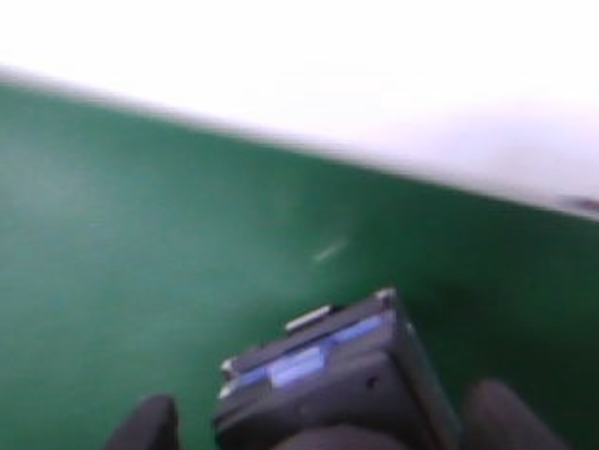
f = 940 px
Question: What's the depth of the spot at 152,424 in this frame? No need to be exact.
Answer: 10 cm

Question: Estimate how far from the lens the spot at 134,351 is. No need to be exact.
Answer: 19 cm

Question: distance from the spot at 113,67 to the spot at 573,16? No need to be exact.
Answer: 13 cm

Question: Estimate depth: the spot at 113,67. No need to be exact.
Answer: 26 cm

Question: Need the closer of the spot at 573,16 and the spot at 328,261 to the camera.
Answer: The spot at 328,261

